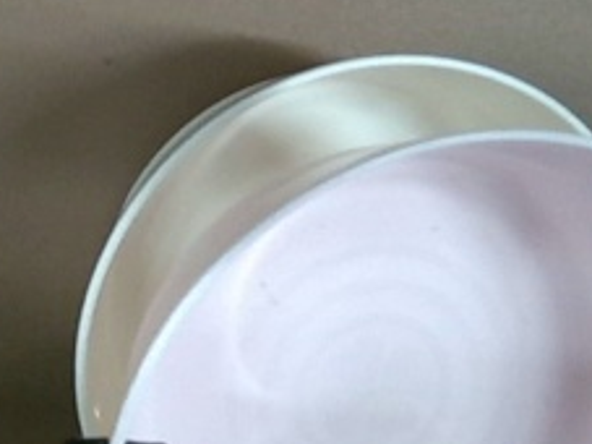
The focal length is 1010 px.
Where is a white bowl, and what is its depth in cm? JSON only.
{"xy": [277, 137], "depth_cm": 20.7}
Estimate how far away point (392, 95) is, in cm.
21.6
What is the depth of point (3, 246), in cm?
22.2
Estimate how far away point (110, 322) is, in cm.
20.8
